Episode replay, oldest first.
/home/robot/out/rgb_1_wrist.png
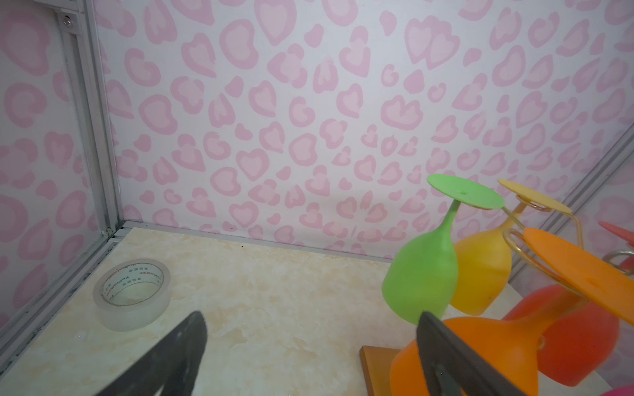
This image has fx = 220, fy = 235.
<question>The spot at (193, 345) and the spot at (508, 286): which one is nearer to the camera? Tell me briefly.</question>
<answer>The spot at (193, 345), it seems.</answer>
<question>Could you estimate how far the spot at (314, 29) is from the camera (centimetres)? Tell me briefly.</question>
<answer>The depth is 41.0 centimetres.</answer>
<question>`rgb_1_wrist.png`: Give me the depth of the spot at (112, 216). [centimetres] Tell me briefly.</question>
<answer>It's about 50.3 centimetres away.</answer>
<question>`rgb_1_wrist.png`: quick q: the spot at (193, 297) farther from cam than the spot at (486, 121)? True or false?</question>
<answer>false</answer>
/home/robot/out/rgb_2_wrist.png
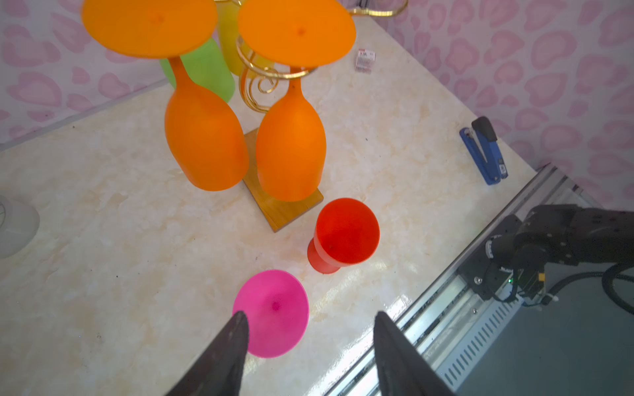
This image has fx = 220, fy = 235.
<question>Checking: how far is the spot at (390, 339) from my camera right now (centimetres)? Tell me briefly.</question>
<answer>7.5 centimetres, roughly.</answer>
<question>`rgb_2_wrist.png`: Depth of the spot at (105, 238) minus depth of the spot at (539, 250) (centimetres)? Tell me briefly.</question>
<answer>8.1 centimetres more distance.</answer>
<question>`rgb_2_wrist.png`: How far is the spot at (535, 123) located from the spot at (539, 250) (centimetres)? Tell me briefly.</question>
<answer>Somewhere around 41.6 centimetres.</answer>
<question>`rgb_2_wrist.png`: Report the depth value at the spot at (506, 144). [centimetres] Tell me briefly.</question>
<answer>I'd say 63.4 centimetres.</answer>
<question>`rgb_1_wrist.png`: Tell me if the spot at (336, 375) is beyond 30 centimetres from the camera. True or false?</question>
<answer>true</answer>
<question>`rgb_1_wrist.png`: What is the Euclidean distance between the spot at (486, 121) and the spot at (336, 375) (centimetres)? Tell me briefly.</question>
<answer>They're about 60.4 centimetres apart.</answer>
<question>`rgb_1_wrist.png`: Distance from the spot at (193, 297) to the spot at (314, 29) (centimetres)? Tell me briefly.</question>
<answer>Around 51.5 centimetres.</answer>
